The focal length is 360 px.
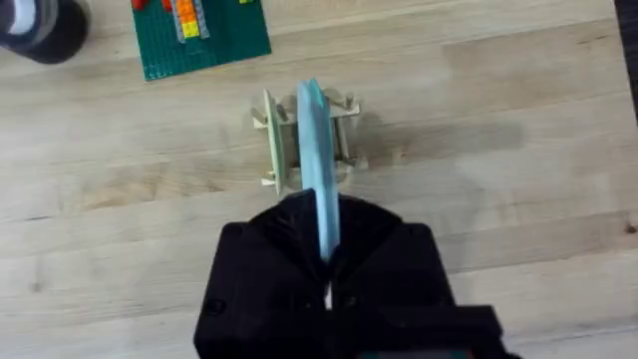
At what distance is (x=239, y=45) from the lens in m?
0.450

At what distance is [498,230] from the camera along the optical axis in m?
0.432

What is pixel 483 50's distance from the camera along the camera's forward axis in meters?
0.443

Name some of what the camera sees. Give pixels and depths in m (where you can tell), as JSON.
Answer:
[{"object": "dish rack", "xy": [342, 138], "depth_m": 0.439}, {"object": "pale blue plate", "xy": [318, 150]}]

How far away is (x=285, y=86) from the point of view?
44.8 centimetres

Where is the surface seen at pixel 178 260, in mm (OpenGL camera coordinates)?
(-176, -105, -443)

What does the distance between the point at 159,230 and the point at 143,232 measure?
0.021m

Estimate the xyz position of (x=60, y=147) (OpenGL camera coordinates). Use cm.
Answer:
(-32.9, 3.4, -45.4)

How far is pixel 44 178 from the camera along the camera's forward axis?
0.453m

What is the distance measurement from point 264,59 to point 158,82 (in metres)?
0.136

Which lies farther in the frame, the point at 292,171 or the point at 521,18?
the point at 521,18

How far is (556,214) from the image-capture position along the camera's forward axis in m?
0.430

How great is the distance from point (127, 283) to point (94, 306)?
4.9cm

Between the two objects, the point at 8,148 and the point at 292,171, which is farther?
the point at 8,148

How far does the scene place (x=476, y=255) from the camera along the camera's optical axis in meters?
0.431

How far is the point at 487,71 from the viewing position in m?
0.441

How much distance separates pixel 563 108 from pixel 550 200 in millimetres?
113
